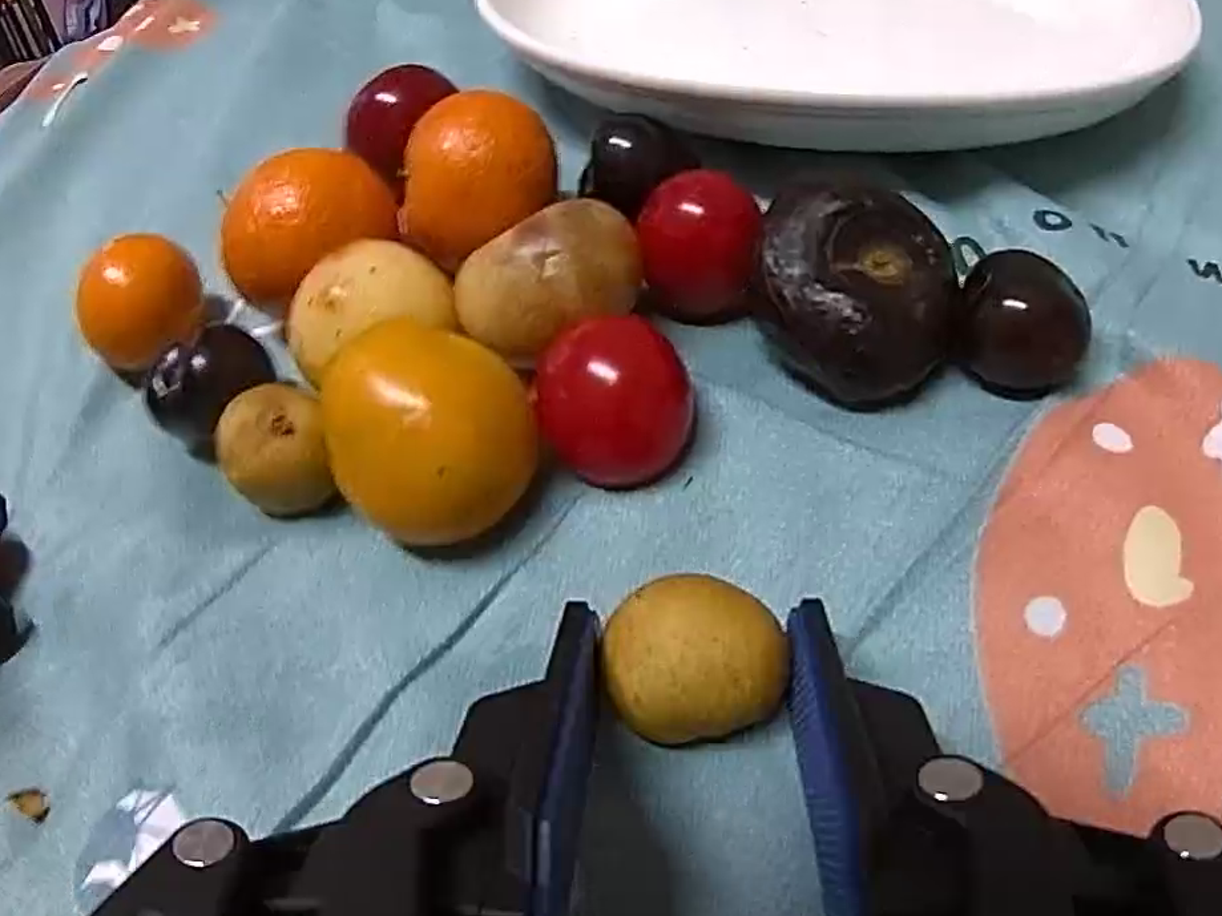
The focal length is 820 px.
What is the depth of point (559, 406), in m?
0.143
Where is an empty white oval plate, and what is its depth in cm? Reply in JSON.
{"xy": [842, 5], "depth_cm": 27.6}
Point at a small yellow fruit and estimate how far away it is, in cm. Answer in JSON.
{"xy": [693, 660], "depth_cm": 10.9}
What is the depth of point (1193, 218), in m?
0.189
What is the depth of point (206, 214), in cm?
23.3
